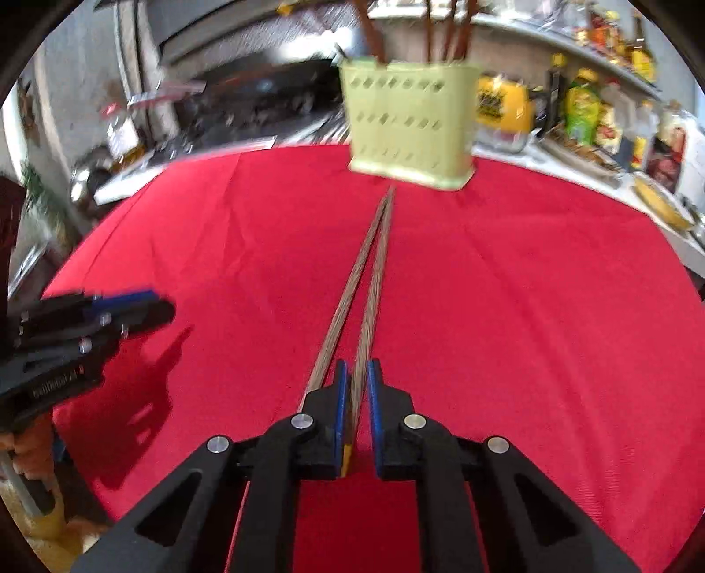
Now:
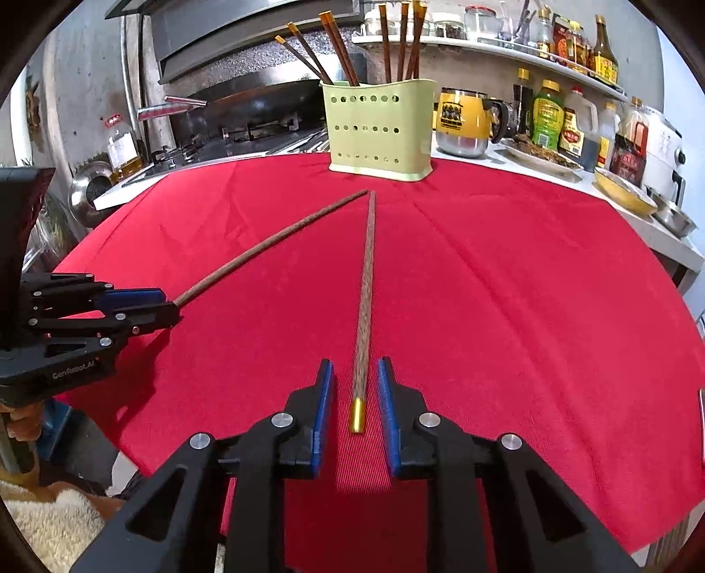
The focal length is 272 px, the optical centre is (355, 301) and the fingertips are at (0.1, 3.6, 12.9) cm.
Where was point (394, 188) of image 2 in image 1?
[430, 196]
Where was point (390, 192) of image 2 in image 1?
[425, 201]
